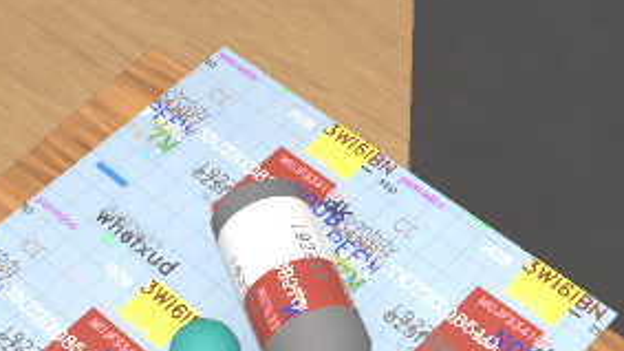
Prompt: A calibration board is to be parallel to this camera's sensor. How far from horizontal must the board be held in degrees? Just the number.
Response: 38

